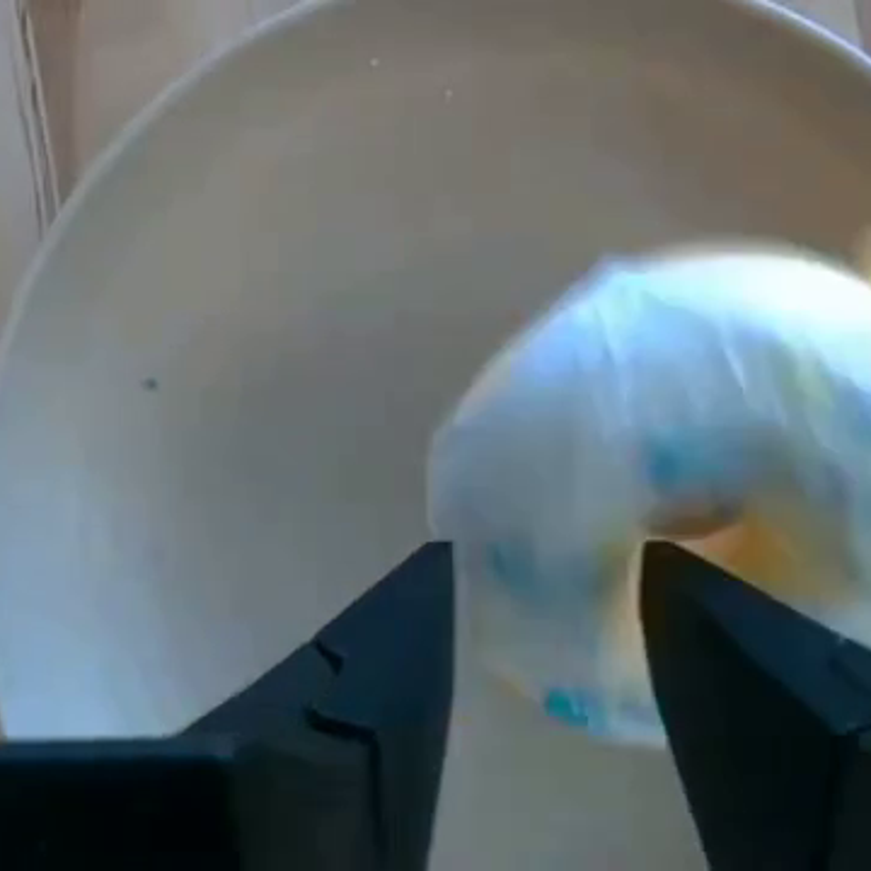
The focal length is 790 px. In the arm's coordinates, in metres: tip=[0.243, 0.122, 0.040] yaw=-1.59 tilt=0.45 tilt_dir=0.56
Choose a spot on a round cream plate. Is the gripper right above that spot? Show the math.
Round cream plate: pixel (182, 364)
Spot straight below the gripper: (560, 573)
Gap right in the image: about -0.081 m
Gap up in the image: about 0.033 m
Image right, in the arm's axes = (cos(yaw), sin(yaw)) = (cos(-1.59), sin(-1.59)) = (-0.019, -1.000)
Image up, in the arm's axes = (-sin(yaw), cos(yaw)) = (1.000, -0.019)
Move = gap right * image right + gap up * image up = -0.081 * (-0.019, -1.000) + 0.033 * (1.000, -0.019) = (0.035, 0.080) m
Target = tip + move = (0.243, 0.122) + (0.035, 0.080) = (0.278, 0.202) m
Distance to move = sqrt(0.035^2 + 0.080^2) = 0.087 m
Lined up (within 0.02 m)? 0.087 >= 0.02, so no
